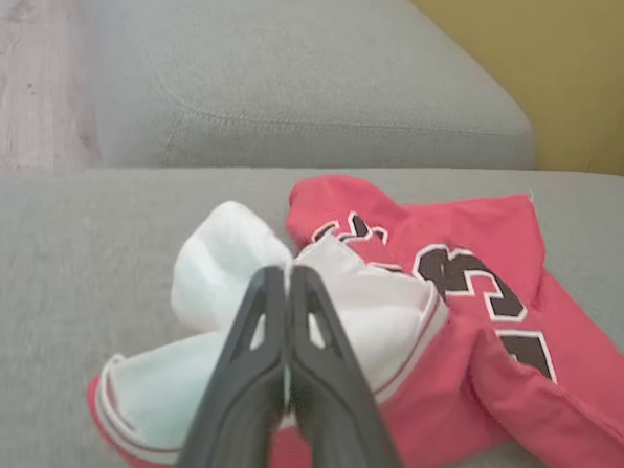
The Euclidean distance from the point at x=409, y=109 to the garment @ x=555, y=407 measures 450 mm.
A string stretched from the point at x=402, y=324 to the point at x=319, y=103 would measure 447 mm.
In terms of distance to the camera, between the point at x=402, y=324 and the garment @ x=555, y=407 the larger belongs to the garment @ x=555, y=407.
Along the camera's viewing axis, the point at x=610, y=384 is 277 mm out.
The distance between the lens and the point at x=517, y=316 is 278 mm.
Going straight from the point at x=56, y=261 to the point at x=517, y=316 covers 253 mm.
